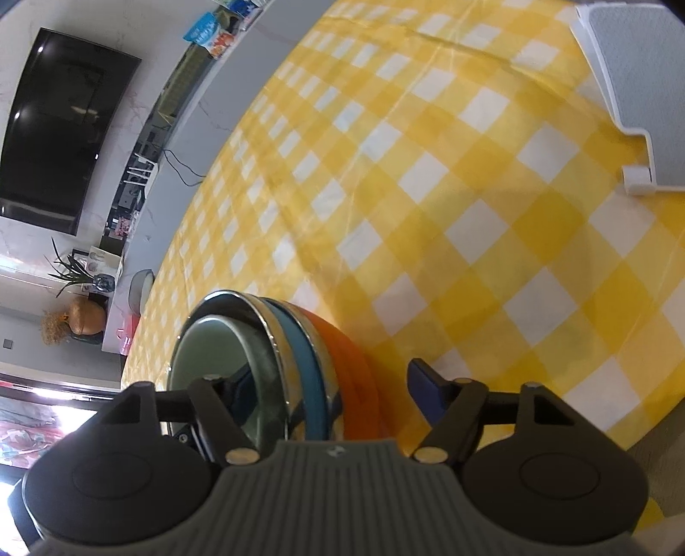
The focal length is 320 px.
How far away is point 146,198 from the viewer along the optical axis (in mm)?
1535

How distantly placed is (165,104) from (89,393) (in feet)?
7.94

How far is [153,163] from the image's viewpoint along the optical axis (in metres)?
1.55

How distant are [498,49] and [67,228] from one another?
230.9 cm

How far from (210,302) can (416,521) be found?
14.5 cm

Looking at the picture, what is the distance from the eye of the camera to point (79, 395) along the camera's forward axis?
6.602 feet

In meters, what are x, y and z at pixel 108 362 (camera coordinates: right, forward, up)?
(-2.093, 2.342, -0.691)

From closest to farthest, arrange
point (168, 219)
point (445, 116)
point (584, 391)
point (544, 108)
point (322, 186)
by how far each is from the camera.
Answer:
1. point (584, 391)
2. point (544, 108)
3. point (445, 116)
4. point (322, 186)
5. point (168, 219)

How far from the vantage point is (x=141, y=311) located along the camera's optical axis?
150.6 centimetres

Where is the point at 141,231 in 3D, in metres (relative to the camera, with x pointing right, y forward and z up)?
(-1.185, 1.661, 0.342)

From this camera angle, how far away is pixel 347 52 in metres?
0.29

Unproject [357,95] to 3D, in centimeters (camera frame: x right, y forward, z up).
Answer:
(1.9, 26.2, 18.0)

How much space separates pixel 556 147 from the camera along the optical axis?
135 millimetres

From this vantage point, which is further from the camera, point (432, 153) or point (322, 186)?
point (322, 186)

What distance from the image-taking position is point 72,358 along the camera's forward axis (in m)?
2.04

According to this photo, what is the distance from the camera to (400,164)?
0.698ft

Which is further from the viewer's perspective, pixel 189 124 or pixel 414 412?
pixel 189 124

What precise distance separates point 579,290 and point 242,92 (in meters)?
1.67

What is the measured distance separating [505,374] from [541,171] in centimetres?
11.1

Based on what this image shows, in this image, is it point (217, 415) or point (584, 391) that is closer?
point (217, 415)

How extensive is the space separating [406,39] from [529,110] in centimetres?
16.2

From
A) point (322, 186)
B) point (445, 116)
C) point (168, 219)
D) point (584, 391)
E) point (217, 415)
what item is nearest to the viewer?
point (217, 415)

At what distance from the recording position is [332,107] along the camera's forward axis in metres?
0.28
